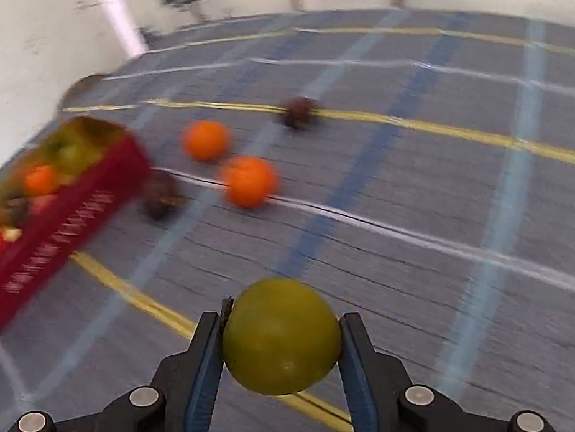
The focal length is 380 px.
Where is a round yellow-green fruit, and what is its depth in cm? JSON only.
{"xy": [280, 334], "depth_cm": 9.6}
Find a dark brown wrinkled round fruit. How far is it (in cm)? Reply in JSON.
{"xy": [162, 193], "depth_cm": 27.9}
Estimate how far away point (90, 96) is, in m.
0.640
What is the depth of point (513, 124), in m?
0.252
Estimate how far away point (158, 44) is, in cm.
76.1
